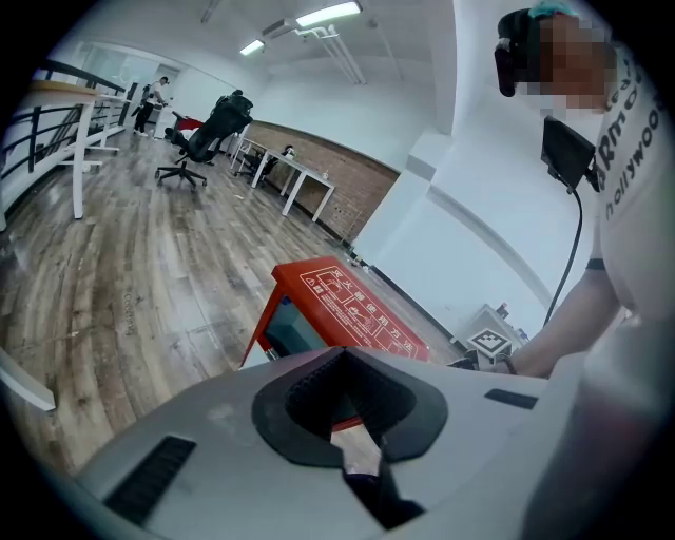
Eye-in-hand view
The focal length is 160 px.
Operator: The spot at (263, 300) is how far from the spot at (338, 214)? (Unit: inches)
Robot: 83.1
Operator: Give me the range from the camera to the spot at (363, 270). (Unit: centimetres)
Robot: 220.3
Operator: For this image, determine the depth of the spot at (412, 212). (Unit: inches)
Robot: 77.7
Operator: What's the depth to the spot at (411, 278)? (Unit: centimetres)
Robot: 217.6
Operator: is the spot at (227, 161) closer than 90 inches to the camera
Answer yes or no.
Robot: No.
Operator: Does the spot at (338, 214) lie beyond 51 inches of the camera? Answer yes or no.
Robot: Yes.
